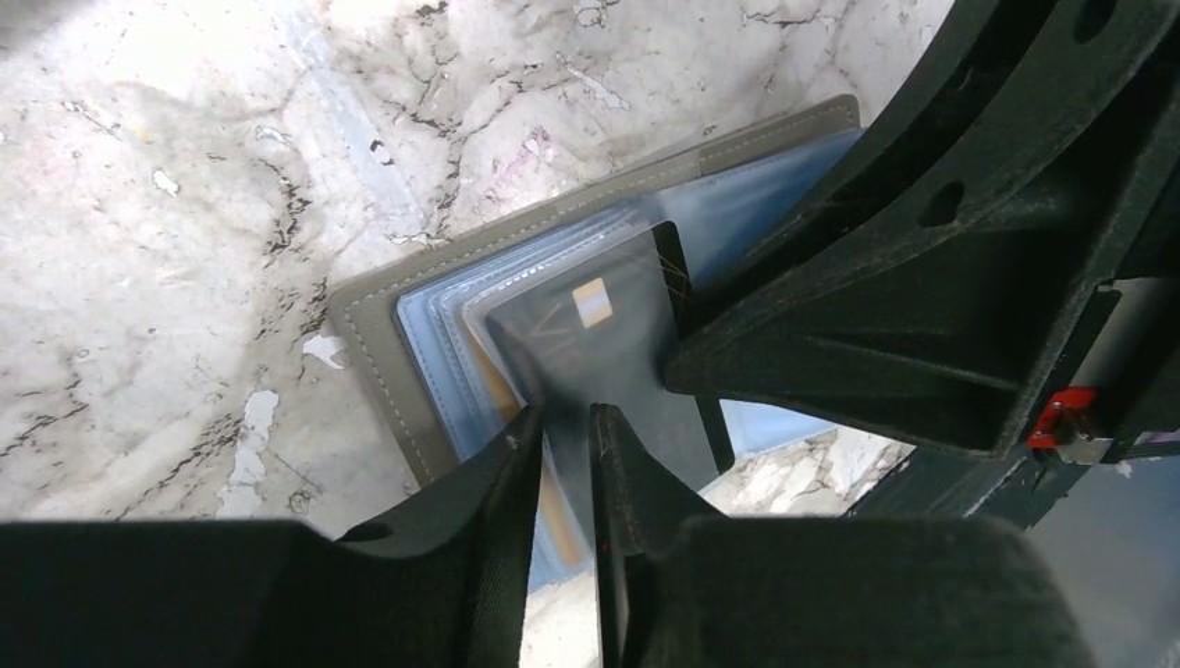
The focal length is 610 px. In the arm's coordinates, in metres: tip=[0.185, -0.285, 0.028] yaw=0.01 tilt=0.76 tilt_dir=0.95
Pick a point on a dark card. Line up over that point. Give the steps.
Dark card: pixel (583, 333)
Spot straight below the gripper: (558, 411)
Offset right in the picture: about 0.007 m
Offset up in the picture: about 0.020 m
Picture right, in the arm's axes = (cos(yaw), sin(yaw)) = (cos(0.01), sin(0.01)) = (1.000, 0.010)
Picture up, in the arm's axes = (-sin(yaw), cos(yaw)) = (-0.010, 1.000)
Move = offset right * picture right + offset up * picture up = 0.007 * (1.000, 0.010) + 0.020 * (-0.010, 1.000) = (0.007, 0.020) m
Goal = tip + move = (0.185, -0.285) + (0.007, 0.020) = (0.192, -0.265) m
Distance to move = sqrt(0.007^2 + 0.020^2) = 0.021 m
Lined up to begin with (within 0.02 m)? 0.021 >= 0.02, so no
